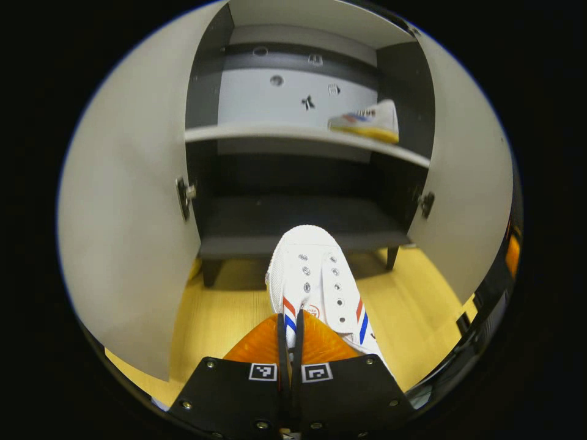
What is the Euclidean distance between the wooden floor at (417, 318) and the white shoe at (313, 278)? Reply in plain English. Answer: Estimated: 0.313 m.
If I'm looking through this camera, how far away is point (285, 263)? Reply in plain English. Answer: Close to 0.166 m.
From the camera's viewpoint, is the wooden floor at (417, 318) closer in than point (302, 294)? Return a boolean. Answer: false
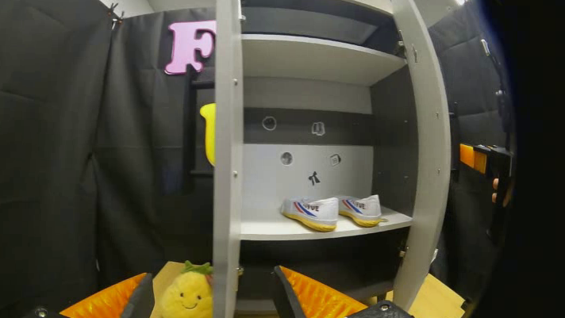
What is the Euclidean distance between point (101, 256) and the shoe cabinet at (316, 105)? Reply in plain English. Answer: Estimated: 1.331 m.
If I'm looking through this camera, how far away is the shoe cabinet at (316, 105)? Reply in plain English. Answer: Close to 0.833 m.
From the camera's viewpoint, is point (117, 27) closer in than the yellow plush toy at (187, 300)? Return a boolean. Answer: false
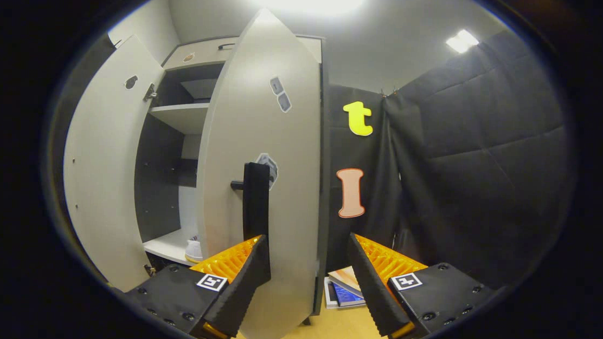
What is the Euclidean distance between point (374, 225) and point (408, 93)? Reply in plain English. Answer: Estimated: 0.917 m.
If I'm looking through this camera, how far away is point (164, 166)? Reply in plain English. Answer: Close to 0.478 m.
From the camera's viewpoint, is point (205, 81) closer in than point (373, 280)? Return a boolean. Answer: false
